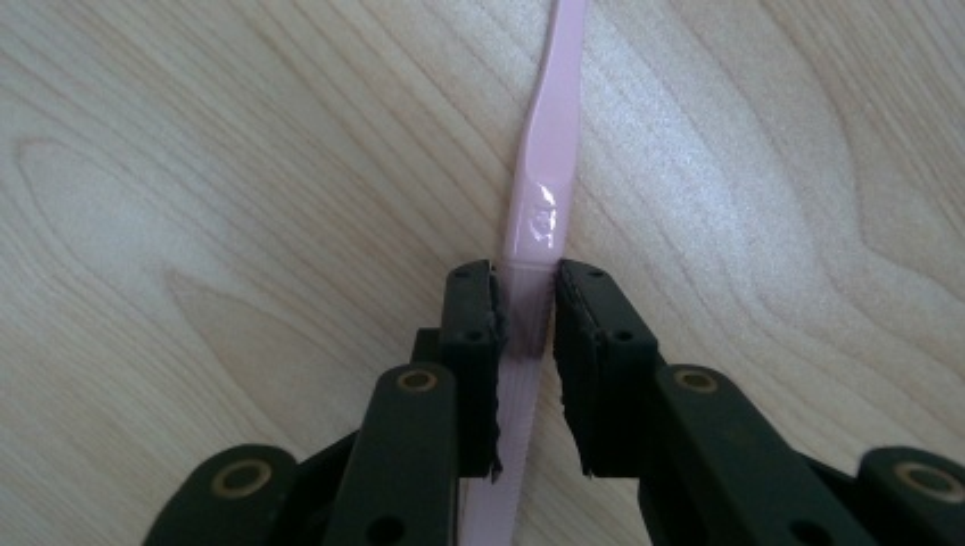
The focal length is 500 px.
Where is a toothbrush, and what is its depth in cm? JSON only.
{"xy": [551, 133], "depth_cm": 10.6}
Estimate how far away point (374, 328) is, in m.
0.118
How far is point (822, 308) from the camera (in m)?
0.113
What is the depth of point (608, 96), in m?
0.105
